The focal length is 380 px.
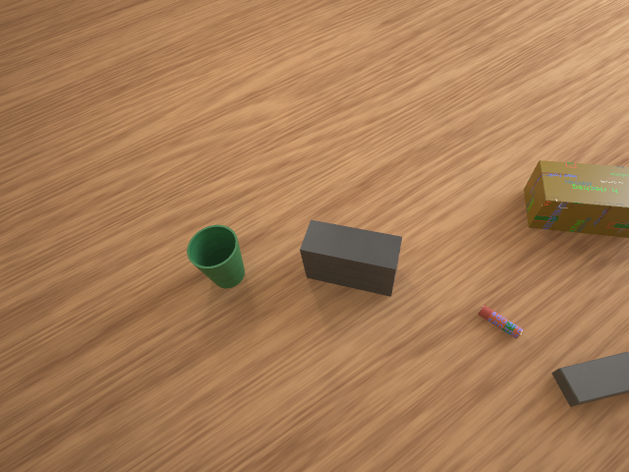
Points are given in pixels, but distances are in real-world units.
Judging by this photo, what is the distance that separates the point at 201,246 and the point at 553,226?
0.49m

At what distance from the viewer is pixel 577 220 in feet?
1.68

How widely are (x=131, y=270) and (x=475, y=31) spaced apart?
0.85 metres

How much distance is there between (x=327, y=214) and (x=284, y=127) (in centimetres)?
22.8

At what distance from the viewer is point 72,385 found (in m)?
0.48

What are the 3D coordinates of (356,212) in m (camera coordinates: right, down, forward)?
(0.065, -0.036, 0.590)

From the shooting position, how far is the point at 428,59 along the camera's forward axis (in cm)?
79.6

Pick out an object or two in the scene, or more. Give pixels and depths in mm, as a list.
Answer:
- cup (216, 251): 539 mm
- battery (500, 322): 460 mm
- block (594, 379): 407 mm

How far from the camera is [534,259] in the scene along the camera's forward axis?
51.7cm

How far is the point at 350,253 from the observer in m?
0.46

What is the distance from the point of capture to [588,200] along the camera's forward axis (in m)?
0.49

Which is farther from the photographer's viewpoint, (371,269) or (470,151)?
(470,151)

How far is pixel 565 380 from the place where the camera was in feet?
1.35

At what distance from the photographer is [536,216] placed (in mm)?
523

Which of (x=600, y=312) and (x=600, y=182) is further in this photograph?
(x=600, y=182)

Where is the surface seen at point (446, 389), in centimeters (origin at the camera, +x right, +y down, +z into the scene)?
(15.2, 17.7, 43.6)

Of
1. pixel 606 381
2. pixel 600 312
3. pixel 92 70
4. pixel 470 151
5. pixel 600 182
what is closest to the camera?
pixel 606 381

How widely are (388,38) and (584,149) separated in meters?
0.47
